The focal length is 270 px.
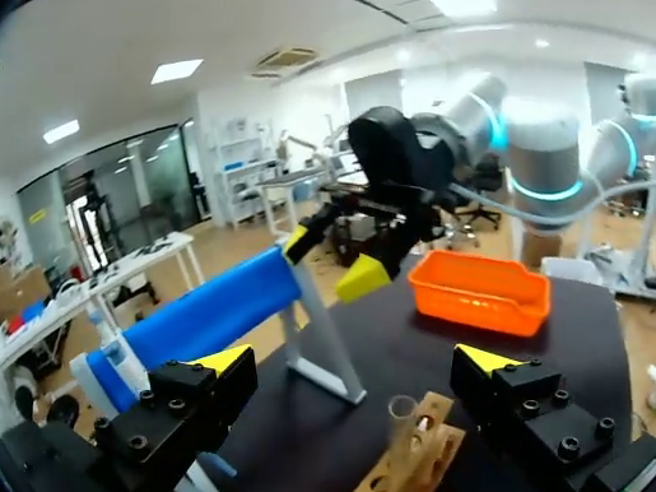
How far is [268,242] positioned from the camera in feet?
11.45

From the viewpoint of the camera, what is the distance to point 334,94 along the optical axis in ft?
19.39

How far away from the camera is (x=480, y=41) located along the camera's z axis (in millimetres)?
2697

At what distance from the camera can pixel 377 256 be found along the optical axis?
0.634 ft

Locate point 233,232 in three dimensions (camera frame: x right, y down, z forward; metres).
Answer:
(-1.556, -0.221, 4.274)

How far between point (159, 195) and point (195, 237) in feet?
4.77

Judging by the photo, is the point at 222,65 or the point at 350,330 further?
the point at 222,65

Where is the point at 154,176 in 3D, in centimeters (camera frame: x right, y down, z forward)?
(-359.0, -141.8, 460.9)

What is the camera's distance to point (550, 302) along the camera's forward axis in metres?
0.45

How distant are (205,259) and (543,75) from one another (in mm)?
6197

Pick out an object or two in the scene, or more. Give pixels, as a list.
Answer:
- clear test tube (403, 426)

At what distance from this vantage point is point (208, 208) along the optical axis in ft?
18.25

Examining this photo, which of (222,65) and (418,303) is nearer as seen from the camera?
(418,303)

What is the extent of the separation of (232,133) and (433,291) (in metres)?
4.79

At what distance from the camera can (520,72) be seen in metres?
3.11

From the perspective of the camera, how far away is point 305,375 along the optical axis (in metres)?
0.45

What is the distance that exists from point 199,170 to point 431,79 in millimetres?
5189
